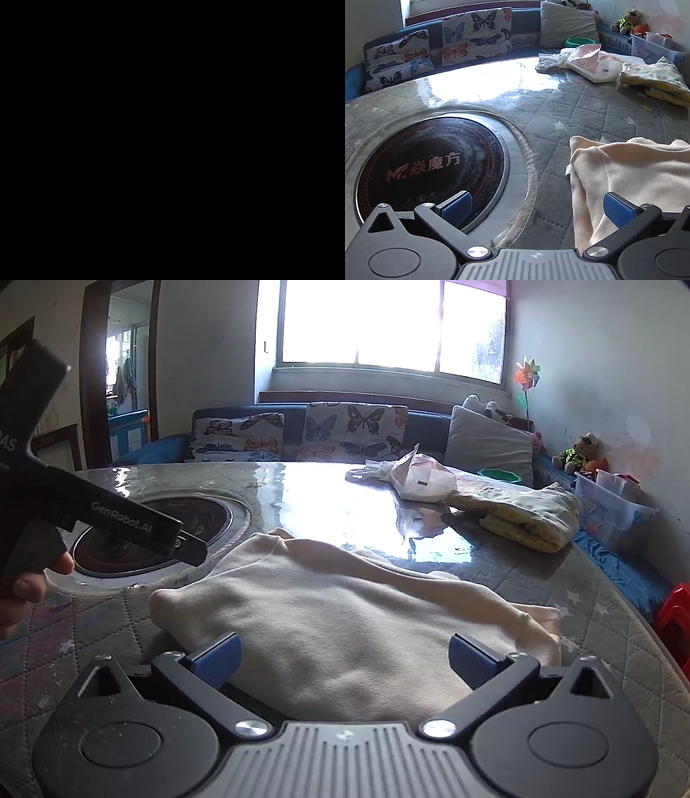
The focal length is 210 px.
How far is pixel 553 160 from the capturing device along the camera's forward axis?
0.255 meters

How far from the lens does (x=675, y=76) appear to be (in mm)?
390

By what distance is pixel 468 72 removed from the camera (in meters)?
0.498

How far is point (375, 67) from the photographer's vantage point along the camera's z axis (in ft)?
4.409

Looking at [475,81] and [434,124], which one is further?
[475,81]

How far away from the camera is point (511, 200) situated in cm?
21.3

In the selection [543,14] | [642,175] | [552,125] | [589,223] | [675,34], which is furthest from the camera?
[543,14]

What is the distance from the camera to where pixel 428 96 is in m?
0.413

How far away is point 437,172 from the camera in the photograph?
254 millimetres

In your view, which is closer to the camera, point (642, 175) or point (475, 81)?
point (642, 175)

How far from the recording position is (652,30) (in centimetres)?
135.5

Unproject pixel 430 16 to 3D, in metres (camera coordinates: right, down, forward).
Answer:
(-0.929, -1.257, 1.696)

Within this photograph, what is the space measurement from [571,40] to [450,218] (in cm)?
184.2

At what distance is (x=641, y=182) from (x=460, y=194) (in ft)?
0.592

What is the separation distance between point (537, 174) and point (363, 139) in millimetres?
334

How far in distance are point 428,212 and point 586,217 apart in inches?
5.83

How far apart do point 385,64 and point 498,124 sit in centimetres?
162.1

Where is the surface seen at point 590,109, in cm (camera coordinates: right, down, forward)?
(12.8, -5.4, 34.2)

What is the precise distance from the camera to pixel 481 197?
22.2cm

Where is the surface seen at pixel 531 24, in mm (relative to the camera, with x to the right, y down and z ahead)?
(108, -1096, 1730)

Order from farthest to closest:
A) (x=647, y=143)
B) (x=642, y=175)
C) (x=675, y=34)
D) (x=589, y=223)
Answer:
1. (x=675, y=34)
2. (x=647, y=143)
3. (x=642, y=175)
4. (x=589, y=223)

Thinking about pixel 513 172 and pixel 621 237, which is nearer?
pixel 621 237

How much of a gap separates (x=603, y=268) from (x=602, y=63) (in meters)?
0.433
